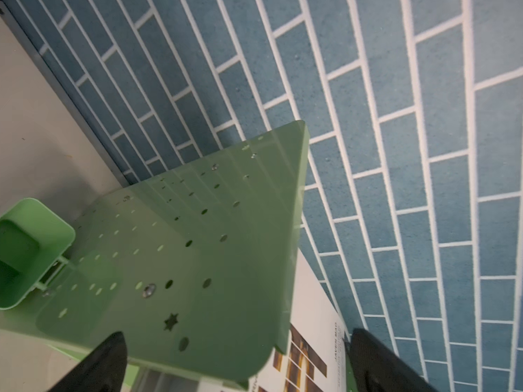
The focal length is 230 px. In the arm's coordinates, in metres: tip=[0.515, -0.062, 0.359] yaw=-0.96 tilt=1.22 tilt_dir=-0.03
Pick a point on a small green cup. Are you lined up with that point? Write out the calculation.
Small green cup: at (5, 259)
Where the gripper would land if lowered straight down: (235, 341)
Gap right in the image: about 0.007 m, ignoring height (the point only appears left of the landing spot because of the viewpoint)
Gap up in the image: about 0.064 m
Image right, in the arm's axes = (cos(yaw), sin(yaw)) = (cos(-0.96), sin(-0.96)) = (0.574, -0.819)
Image up, in the arm's axes = (-sin(yaw), cos(yaw)) = (0.819, 0.574)
Move = gap right * image right + gap up * image up = 0.007 * (0.574, -0.819) + 0.064 * (0.819, 0.574) = (0.056, 0.031) m
New position = tip + move = (0.515, -0.062) + (0.056, 0.031) = (0.571, -0.031) m
Distance to move = sqrt(0.056^2 + 0.031^2) = 0.064 m
Lined up (within 0.02 m)? 0.064 >= 0.02, so no
